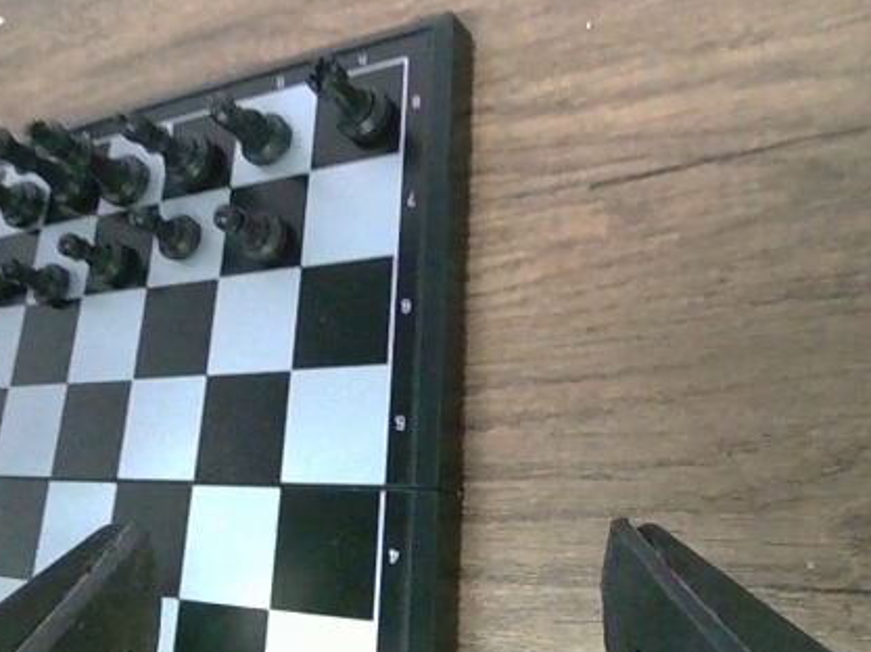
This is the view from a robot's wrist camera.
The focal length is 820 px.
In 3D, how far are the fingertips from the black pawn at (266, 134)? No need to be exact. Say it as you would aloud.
eighteen centimetres
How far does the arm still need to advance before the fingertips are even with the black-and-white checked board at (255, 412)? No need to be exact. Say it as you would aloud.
thirteen centimetres
